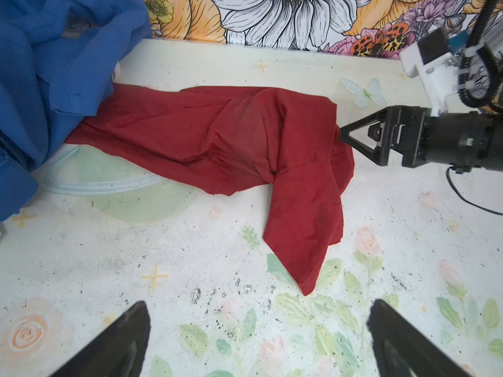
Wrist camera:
Estimate the distance between the fingertips and the red cloth at pixel (225, 139). Round it. roughly 29 cm
End effector frame, image vertical: up or down toward the blue cloth at pixel (30, 78)? up
Along the approach vector, what's the offset from the TCP to the blue cloth at pixel (30, 78)? Round it. roughly 25 cm
Relative to the gripper, how far over to the left or right is the blue cloth at pixel (30, 78)? Round it. left by 29 cm
